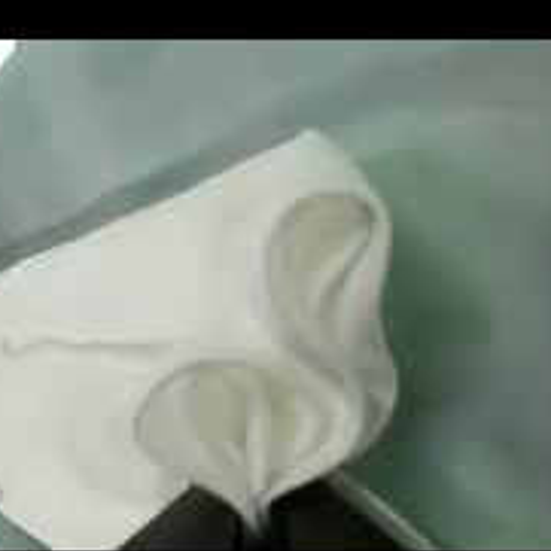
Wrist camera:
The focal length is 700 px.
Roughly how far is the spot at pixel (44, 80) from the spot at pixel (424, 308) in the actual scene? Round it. 15 centimetres
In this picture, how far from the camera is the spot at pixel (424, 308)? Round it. 14 centimetres
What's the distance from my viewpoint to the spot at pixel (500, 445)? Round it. 14 centimetres
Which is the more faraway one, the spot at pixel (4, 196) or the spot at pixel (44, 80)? The spot at pixel (4, 196)
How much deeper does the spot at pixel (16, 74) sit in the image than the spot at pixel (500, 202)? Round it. 13 centimetres
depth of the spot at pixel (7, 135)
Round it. 26 centimetres
